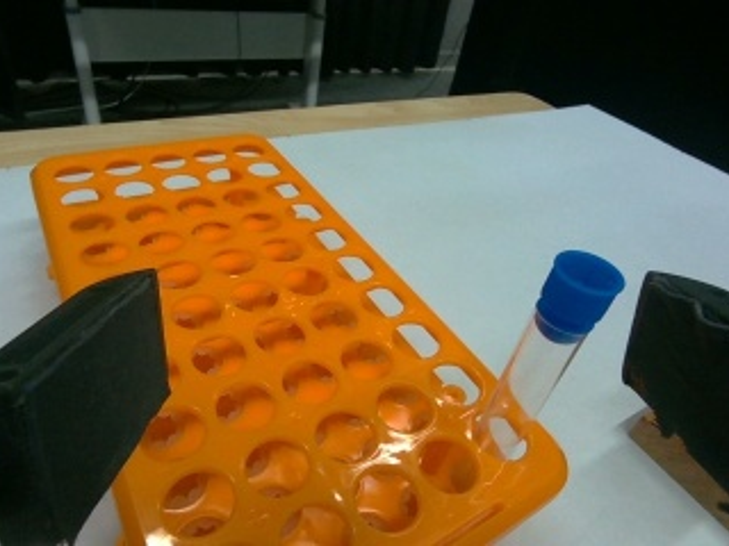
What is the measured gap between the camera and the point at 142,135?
41.0 centimetres

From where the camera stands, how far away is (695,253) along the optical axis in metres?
0.371

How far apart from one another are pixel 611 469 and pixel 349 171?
26.0cm

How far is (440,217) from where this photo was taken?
1.148ft

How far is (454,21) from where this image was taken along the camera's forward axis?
2589mm

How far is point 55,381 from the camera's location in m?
0.059

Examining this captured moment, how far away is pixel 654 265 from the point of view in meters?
0.350

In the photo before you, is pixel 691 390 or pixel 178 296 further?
pixel 178 296

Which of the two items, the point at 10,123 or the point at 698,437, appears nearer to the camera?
the point at 698,437

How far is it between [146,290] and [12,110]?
1.686m

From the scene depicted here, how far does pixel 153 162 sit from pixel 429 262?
0.168 meters

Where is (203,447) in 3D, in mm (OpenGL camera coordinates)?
(-46, -49, -139)

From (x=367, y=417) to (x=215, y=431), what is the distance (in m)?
0.047

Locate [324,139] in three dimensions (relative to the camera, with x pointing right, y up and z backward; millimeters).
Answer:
(-34, 112, -416)

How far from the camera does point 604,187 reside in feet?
1.429

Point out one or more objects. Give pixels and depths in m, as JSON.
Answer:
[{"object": "orange rack", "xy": [242, 342], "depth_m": 0.170}]

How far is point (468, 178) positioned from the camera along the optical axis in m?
0.405
